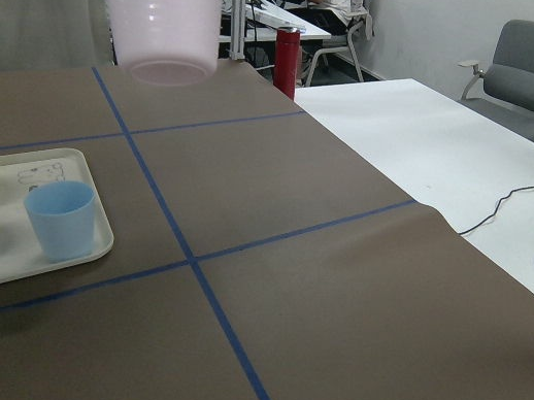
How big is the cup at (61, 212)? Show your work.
Real size ~ 9.8 cm
Endpoints: (55, 181), (71, 257)
Size in the image = sqrt((71 - 55)**2 + (257 - 181)**2) = 78 px
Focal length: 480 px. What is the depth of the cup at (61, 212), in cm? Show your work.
Distance = focal length * real size / size in the image = 480 * 9.8 / 78 = 60.3 cm
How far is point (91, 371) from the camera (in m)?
0.47
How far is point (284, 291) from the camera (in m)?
0.61
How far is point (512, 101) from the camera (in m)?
2.55
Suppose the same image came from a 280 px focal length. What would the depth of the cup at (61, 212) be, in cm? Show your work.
Distance = focal length * real size / size in the image = 280 * 9.8 / 78 = 35.2 cm
